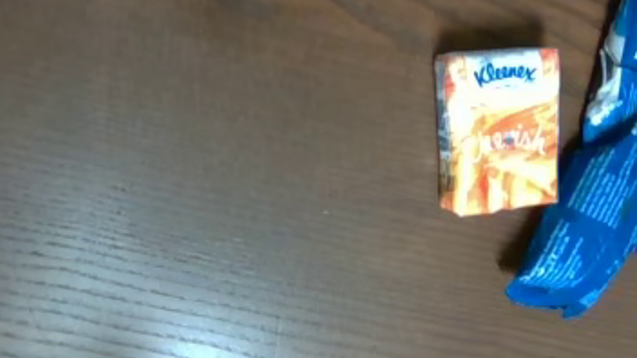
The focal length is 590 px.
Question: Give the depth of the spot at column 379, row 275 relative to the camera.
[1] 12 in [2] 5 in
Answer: 1

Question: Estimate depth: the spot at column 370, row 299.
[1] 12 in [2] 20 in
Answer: 1

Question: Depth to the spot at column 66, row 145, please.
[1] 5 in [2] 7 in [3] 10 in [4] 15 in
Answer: 3

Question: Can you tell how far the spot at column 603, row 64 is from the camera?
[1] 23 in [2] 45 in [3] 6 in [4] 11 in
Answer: 4

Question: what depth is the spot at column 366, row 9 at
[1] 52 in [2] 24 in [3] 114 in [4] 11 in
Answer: 4

